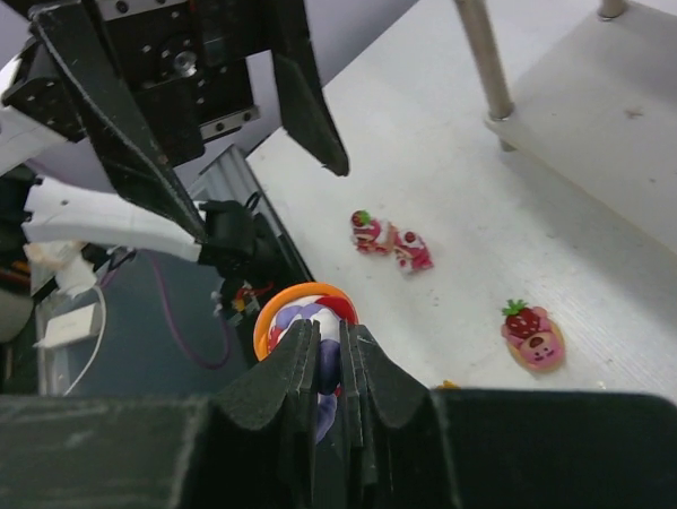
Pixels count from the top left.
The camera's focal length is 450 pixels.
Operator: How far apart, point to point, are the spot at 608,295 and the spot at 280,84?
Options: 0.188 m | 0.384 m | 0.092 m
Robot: 0.384 m
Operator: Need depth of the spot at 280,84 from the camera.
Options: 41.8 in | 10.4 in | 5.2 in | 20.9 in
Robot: 10.4 in
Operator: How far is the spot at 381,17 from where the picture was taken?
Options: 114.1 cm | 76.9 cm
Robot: 76.9 cm
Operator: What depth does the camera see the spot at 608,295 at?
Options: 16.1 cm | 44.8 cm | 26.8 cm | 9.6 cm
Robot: 44.8 cm
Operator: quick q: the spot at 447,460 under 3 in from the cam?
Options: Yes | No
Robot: Yes
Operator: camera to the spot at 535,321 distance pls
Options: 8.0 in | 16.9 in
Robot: 16.9 in
